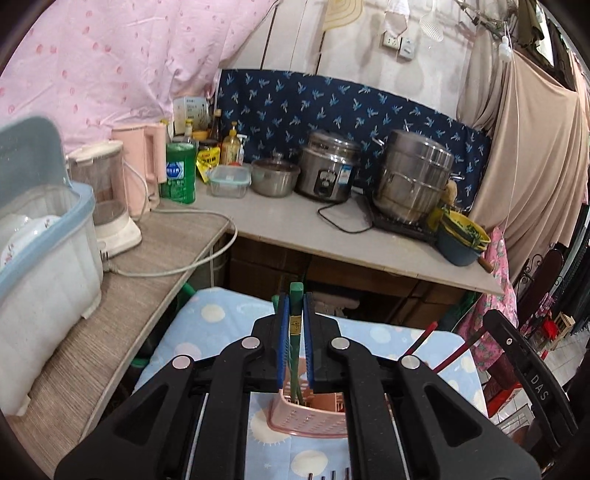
| range to the steel steamer pot at 413,177 | 67.7 centimetres |
| more distant of the rice cooker / the red chopsticks | The rice cooker |
| estimated width of the small lidded pot at 274,175 | 17.3 centimetres |
| front-most of the pink perforated utensil holder, the small lidded pot at 274,175 | The pink perforated utensil holder |
| foreground pick, the pink kettle vs the blue spotted cloth | The blue spotted cloth |
| nearer the camera, the grey counter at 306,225 or the green canister | The green canister |
